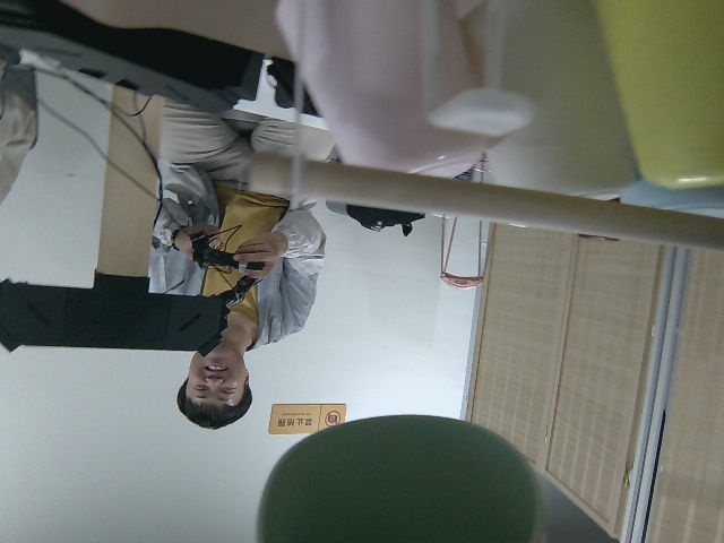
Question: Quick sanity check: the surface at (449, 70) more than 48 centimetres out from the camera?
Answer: No

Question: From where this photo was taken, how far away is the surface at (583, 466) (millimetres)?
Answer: 1409 millimetres

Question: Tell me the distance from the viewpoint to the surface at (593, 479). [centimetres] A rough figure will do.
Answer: 136 centimetres

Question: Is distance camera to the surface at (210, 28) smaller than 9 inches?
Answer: No

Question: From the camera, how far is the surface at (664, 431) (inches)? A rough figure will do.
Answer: 46 inches

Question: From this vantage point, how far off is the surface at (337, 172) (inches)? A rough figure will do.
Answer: 7 inches

